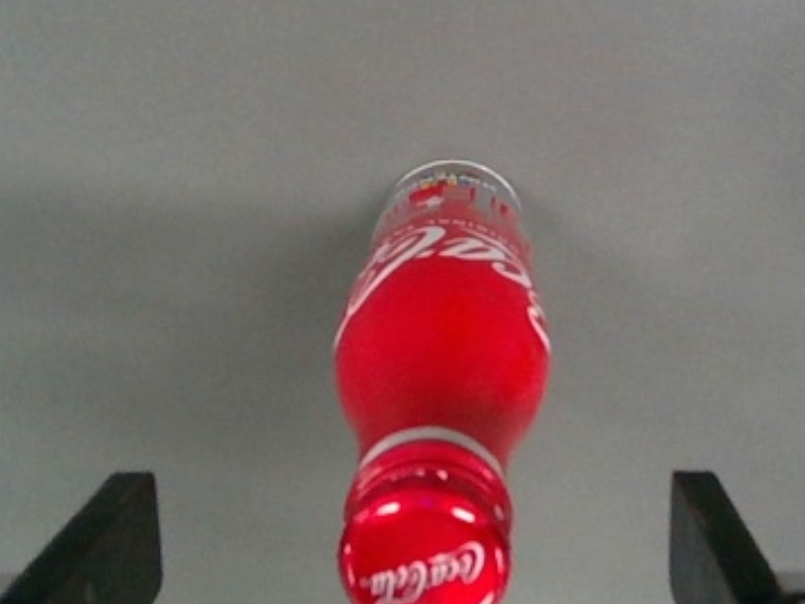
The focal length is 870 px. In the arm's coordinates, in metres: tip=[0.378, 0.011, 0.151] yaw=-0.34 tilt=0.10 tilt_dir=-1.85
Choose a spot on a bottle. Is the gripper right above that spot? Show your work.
Bottle: at (439, 426)
Where the gripper would land: (405, 488)
Offset right in the picture: about 0.006 m
Offset up in the picture: about 0.004 m
Picture right, in the arm's axes = (cos(yaw), sin(yaw)) = (cos(-0.34), sin(-0.34)) = (0.943, -0.333)
Picture up, in the arm's axes = (-sin(yaw), cos(yaw)) = (0.333, 0.943)
Move = offset right * picture right + offset up * picture up = 0.006 * (0.943, -0.333) + 0.004 * (0.333, 0.943) = (0.007, 0.002) m
New position = tip + move = (0.378, 0.011) + (0.007, 0.002) = (0.385, 0.013) m
Distance to move = sqrt(0.007^2 + 0.002^2) = 0.007 m
Lined up (within 0.02 m)? 0.007 < 0.02, so yes
